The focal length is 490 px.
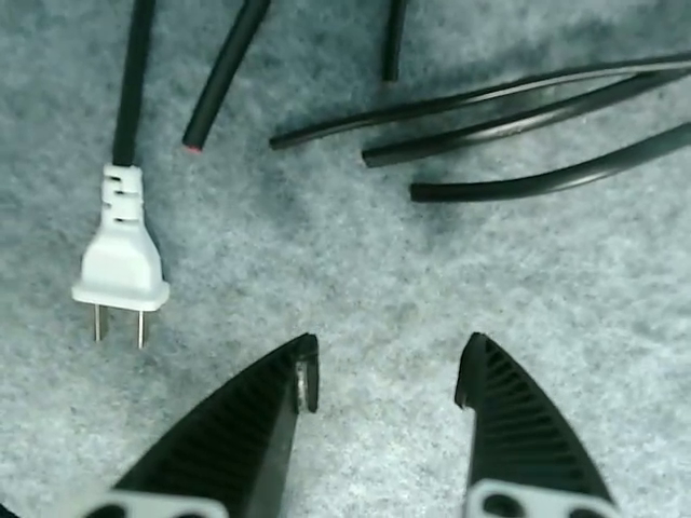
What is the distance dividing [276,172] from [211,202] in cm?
2.1

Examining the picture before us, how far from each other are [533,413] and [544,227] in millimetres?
66

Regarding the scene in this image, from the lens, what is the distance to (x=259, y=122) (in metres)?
0.131

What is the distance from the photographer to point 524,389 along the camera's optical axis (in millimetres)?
103

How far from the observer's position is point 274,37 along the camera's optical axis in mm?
124

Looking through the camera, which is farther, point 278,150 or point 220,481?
point 278,150

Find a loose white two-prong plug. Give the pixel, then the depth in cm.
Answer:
[122, 259], 13.3 cm

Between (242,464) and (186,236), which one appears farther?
(186,236)

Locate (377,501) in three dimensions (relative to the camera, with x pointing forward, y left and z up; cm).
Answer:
(17.9, -0.6, -8.9)

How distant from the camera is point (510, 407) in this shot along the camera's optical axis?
98 mm

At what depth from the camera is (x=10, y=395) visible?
0.521 ft

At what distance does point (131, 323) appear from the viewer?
0.151 meters

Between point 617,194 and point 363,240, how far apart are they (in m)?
0.074

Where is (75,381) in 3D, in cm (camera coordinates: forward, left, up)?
(15.8, 9.2, -3.9)

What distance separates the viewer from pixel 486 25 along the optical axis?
4.90 inches

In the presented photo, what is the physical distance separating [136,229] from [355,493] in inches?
4.70

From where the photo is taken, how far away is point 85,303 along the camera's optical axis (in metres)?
0.149

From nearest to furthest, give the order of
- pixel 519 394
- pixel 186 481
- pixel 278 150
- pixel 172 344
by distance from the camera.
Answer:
1. pixel 186 481
2. pixel 519 394
3. pixel 278 150
4. pixel 172 344
